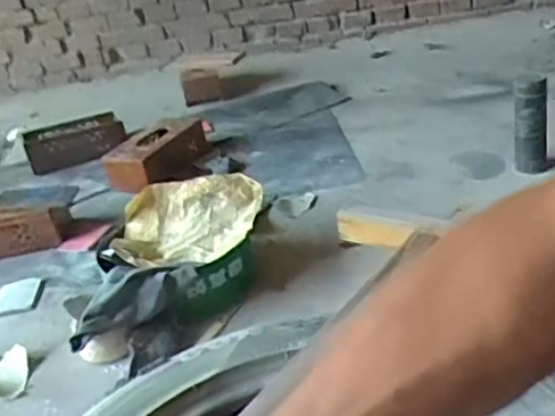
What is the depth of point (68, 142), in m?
1.79
